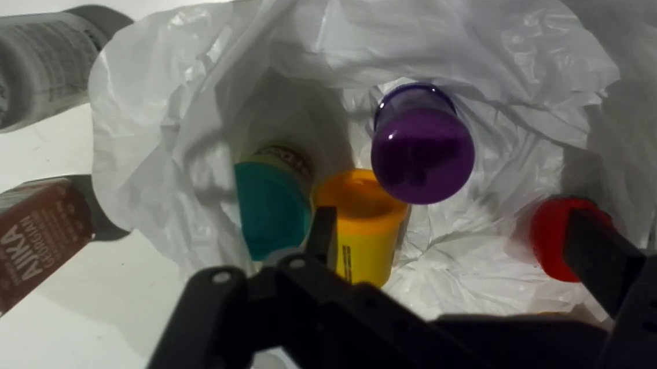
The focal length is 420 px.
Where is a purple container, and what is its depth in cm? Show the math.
Position in the image: (423, 142)
Edges: (372, 143), (472, 143)
Size in pixels = 472 - 372 = 100 px
True size ~ 4.3 cm
Distance = focal length * true size / size in pixels = 420 * 4.3 / 100 = 18.1 cm
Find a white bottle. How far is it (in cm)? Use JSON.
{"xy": [52, 43], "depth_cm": 18.8}
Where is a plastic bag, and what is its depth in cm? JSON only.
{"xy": [276, 66], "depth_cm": 21.7}
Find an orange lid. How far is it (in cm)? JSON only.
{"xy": [371, 211], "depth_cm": 21.4}
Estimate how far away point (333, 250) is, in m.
0.135
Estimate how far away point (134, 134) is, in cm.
19.6
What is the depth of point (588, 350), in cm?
8.7
